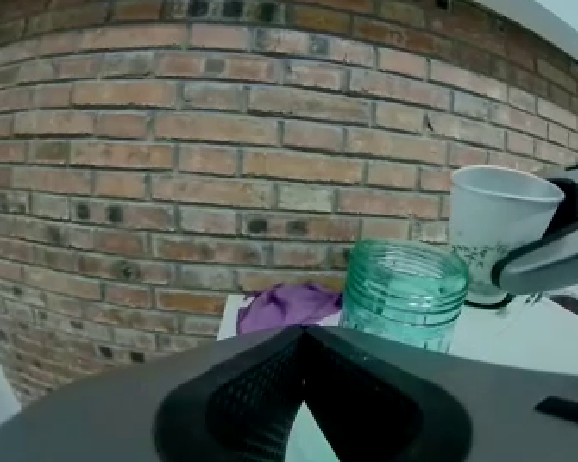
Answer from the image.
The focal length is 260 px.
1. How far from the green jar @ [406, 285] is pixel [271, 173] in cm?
About 39.0 centimeters.
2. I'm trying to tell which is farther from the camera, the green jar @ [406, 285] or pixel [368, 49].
Pixel [368, 49].
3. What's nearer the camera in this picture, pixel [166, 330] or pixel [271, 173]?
Pixel [271, 173].
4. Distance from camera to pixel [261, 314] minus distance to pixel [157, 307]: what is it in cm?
About -9.0 centimeters.
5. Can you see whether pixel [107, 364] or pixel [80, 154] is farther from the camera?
Pixel [107, 364].
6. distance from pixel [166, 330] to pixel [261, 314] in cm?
About 26.0 centimeters.
